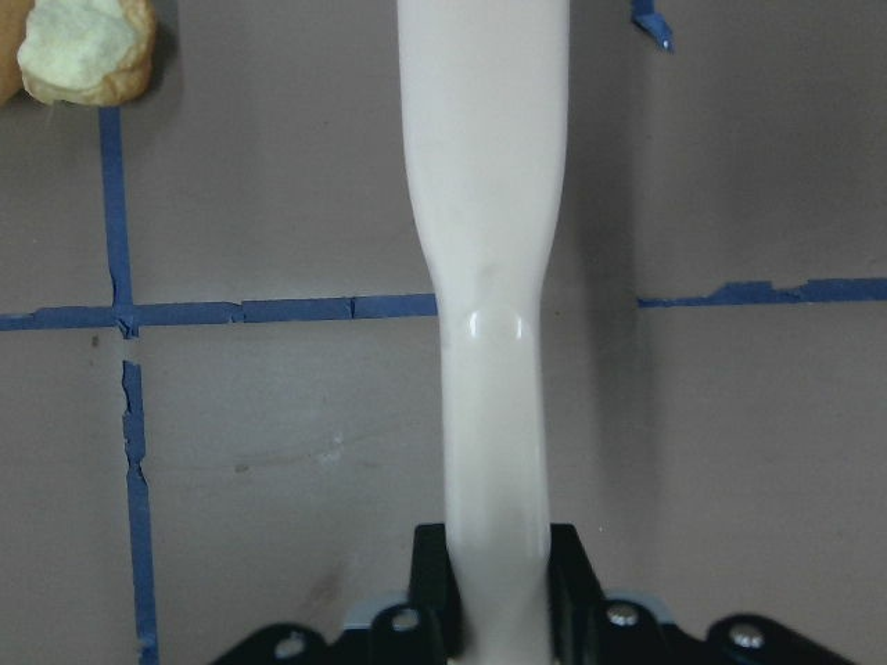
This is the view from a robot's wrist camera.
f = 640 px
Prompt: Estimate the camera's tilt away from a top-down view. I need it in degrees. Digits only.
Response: 4

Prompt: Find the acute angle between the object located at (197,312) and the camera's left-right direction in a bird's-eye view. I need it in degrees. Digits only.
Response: 0

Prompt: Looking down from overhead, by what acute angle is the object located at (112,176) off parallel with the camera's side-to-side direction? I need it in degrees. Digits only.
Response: 86

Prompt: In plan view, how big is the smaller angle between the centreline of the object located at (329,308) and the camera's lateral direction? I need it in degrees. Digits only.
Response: 2

